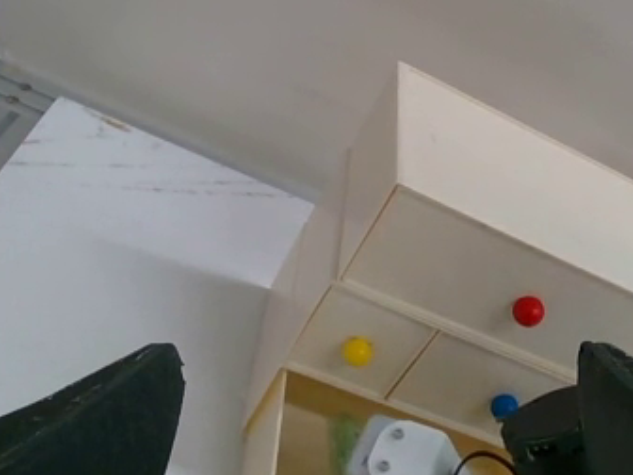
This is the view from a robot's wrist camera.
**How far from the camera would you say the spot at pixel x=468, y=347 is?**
462 millimeters

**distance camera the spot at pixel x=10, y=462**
90 millimeters

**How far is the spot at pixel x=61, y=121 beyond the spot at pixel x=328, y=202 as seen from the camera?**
170 millimeters

